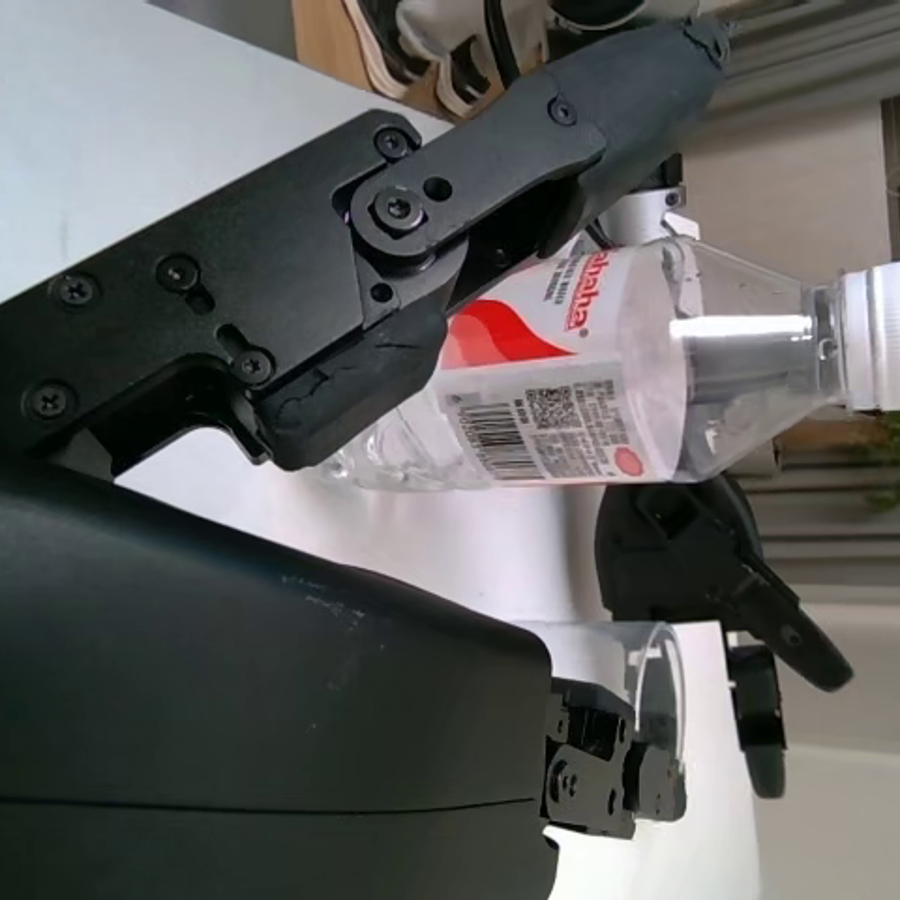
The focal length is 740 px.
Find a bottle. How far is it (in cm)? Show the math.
Location: (655, 360)
Edge pixels: (629, 248), (637, 480)
Size in pixels = √((637 - 629)² + (480 - 248)²) = 232 px
True size ≈ 5.5 cm
Depth = focal length · true size / size in pixels = 740 · 5.5 / 232 = 17.5 cm
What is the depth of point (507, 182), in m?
0.082
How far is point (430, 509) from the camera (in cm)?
28.1
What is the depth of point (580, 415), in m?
0.169
